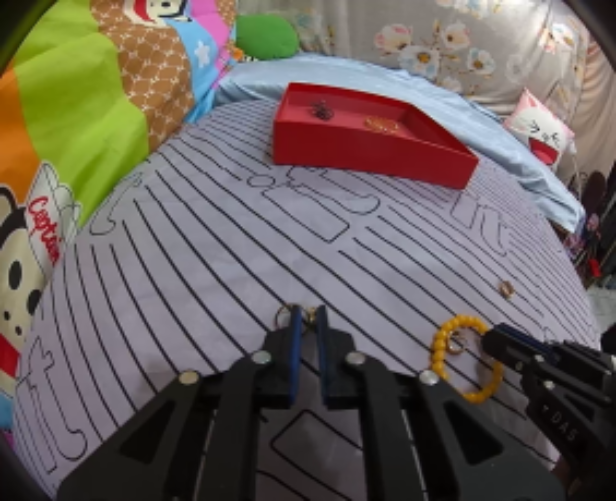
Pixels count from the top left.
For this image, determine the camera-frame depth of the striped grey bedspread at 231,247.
Roughly 15.8 cm from the viewpoint.
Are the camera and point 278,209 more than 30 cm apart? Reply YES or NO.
NO
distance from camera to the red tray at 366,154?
Roughly 22.2 cm from the viewpoint.
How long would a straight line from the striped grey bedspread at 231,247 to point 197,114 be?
Roughly 36.1 cm.
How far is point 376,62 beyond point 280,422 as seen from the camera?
Point 376,62 is 77.8 cm farther back.
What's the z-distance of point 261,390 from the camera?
It's 6.5 cm away.
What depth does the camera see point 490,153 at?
Somewhere near 40.0 cm.
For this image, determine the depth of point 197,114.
Roughly 36.0 cm.
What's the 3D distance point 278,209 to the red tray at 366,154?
About 11.1 cm.
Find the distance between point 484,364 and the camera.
11.6 cm or so.
